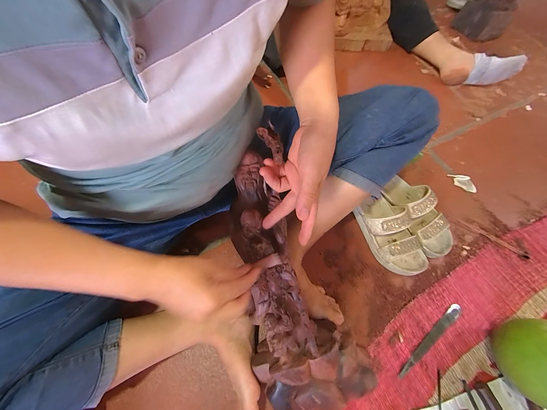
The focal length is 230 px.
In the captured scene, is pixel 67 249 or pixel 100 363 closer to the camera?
pixel 67 249

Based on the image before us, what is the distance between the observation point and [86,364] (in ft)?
0.942

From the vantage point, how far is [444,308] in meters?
0.477

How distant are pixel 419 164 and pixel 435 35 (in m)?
0.494

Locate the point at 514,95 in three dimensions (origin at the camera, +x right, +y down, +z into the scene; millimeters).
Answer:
(816, -371, 792)

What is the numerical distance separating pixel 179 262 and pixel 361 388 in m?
0.328

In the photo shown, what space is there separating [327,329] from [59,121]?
42.4cm

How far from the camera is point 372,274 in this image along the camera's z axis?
0.505m

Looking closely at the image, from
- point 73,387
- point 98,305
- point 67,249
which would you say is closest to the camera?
point 67,249

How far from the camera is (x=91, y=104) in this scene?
0.167 metres

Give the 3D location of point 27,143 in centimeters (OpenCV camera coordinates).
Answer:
(-17.0, -4.2, 16.1)

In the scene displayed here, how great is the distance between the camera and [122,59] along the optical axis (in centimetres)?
16.0

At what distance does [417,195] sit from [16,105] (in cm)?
64.6

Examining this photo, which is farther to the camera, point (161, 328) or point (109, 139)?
point (161, 328)

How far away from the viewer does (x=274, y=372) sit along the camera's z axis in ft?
1.137

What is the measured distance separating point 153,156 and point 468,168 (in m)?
0.765

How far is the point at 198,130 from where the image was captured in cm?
23.9

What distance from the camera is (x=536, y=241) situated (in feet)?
1.778

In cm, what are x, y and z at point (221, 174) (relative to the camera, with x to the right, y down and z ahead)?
(-7.0, -4.2, 31.5)

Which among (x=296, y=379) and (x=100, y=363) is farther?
(x=296, y=379)

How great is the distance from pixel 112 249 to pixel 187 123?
0.159m

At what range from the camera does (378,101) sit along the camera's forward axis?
377mm

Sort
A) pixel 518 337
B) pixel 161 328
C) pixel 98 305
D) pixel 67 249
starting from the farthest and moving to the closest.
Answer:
pixel 518 337 > pixel 161 328 > pixel 98 305 > pixel 67 249
